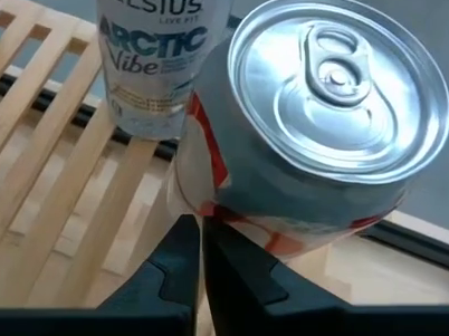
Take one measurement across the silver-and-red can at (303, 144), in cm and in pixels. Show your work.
Physical span ≈ 7.0 cm
Opposite edges: (261, 228), (372, 8)
Span in pixels = √((372 - 261)² + (228 - 8)²) = 246 px
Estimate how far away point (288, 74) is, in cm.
9.3
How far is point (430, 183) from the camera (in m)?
1.383
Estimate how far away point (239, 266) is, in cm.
7.2
